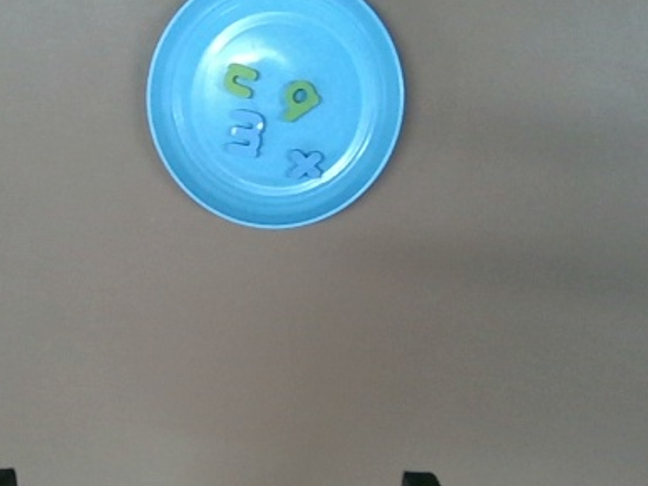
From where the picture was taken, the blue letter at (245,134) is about 0.530 metres away.
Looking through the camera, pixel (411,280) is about 0.572 metres away.
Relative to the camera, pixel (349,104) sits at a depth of 0.526 metres.
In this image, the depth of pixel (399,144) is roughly 0.541 metres.
